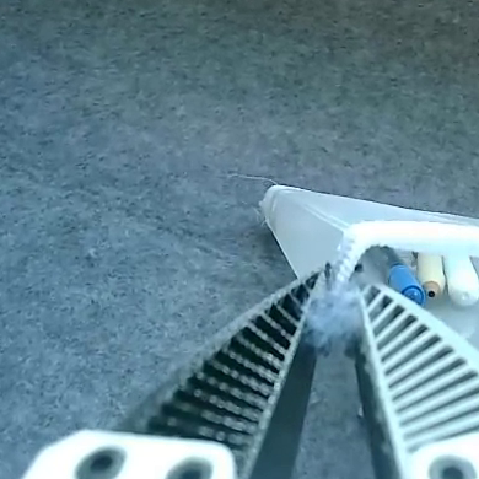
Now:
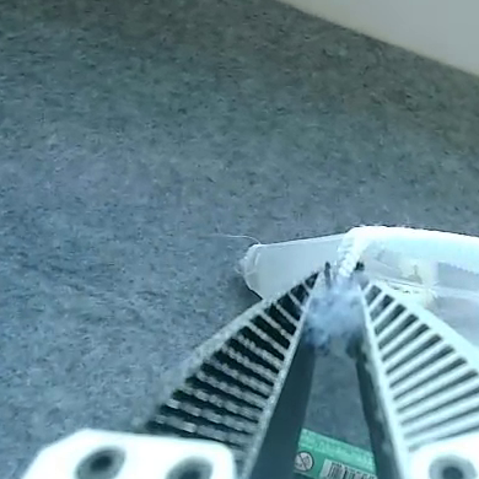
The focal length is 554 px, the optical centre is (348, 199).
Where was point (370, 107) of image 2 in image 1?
out of view
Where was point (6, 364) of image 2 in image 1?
[146, 316]
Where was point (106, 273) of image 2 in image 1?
[231, 237]
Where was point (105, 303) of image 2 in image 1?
[230, 265]
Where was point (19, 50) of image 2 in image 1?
[150, 26]
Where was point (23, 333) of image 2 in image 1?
[161, 289]
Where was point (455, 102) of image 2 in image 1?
out of view
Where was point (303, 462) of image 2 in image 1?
hidden
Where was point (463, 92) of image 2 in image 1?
out of view
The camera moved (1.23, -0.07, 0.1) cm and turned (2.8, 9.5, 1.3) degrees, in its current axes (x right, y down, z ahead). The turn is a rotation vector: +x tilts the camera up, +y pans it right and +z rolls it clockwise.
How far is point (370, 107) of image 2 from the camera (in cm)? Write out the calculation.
Match in image 1: out of view, so can't triangulate
Depth by eye ≈ 41.9 cm
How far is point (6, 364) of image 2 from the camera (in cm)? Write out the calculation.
Match in image 1: (146, 316)
Lens distortion: small
Corrected for the turn = (146, 316) rotated by (-2.8, -9.5, -1.3) degrees = (34, 361)
Shift in x = 34 − 6 = 28 px
Pixels from centre = 34 − 348 = -314 px
Depth = (focal length × move right − pixels from centre × move ahead) ÷ shift = (554 × 1.23 − (-314) × 0.1) ÷ 28 = (681.42 − (-31.4)) ÷ 28 = 712.82 ÷ 28 = 25.5 cm
